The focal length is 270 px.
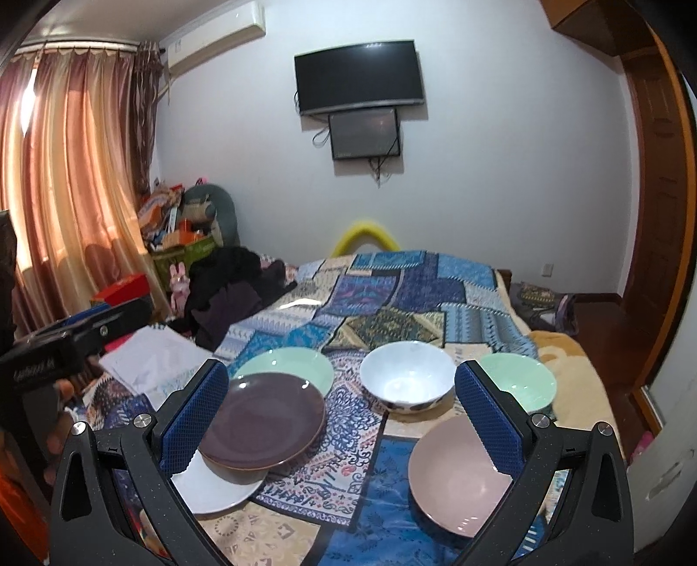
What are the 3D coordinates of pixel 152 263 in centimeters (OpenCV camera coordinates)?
(-127.1, -17.3, 149.6)

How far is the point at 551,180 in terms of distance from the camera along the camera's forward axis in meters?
1.194

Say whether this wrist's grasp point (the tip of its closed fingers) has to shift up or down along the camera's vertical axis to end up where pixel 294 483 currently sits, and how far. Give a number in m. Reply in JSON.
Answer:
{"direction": "down", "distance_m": 0.189}

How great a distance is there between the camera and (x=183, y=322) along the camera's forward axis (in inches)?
36.44

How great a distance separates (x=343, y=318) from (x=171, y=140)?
2123mm

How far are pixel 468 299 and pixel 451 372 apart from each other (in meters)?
0.346

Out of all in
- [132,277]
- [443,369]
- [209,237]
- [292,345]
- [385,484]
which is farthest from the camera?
[209,237]

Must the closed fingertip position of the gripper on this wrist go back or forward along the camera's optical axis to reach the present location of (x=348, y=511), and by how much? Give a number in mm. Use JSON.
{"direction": "forward", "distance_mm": 80}

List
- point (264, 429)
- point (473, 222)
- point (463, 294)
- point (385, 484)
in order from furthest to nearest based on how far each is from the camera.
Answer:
1. point (473, 222)
2. point (463, 294)
3. point (264, 429)
4. point (385, 484)

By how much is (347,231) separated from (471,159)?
0.894 metres

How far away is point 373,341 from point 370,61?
1.509 meters

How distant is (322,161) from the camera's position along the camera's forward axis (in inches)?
59.57

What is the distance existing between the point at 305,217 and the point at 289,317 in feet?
3.626

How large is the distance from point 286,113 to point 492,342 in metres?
1.662

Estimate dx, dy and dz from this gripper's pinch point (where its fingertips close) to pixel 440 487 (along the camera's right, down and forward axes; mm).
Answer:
(106, 175, 86)

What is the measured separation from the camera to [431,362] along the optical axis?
40.5cm

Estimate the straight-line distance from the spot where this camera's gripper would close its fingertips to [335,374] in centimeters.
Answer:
33.2

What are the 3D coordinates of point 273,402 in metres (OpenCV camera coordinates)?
(-0.101, 0.171, 0.375)

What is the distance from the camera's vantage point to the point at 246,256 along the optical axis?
94.1 cm

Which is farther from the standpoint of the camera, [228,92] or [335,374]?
[228,92]

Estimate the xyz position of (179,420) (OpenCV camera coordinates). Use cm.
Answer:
(-5.3, 4.4, 7.0)

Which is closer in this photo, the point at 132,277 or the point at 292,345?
the point at 292,345

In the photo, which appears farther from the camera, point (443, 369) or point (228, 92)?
point (228, 92)

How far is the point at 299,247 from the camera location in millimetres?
1792

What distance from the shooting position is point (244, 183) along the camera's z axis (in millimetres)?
1677

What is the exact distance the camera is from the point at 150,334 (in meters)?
0.768

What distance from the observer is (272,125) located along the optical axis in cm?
146.4
